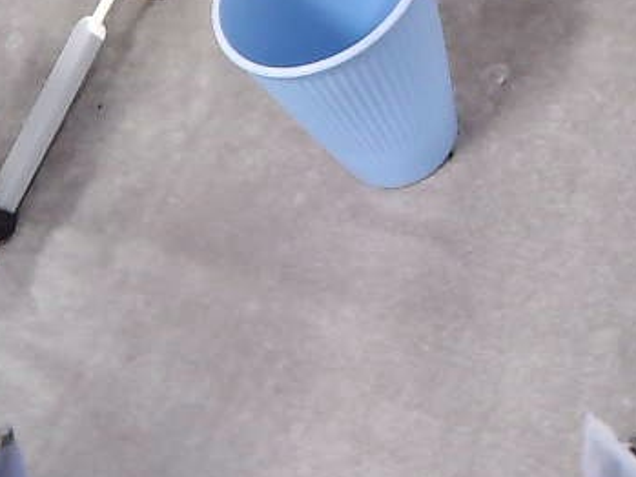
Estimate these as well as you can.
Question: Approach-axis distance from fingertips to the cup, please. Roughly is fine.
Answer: 257 millimeters

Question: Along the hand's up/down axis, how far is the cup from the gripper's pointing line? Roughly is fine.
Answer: up: 60 millimeters

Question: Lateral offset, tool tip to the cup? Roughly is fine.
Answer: right: 6 millimeters

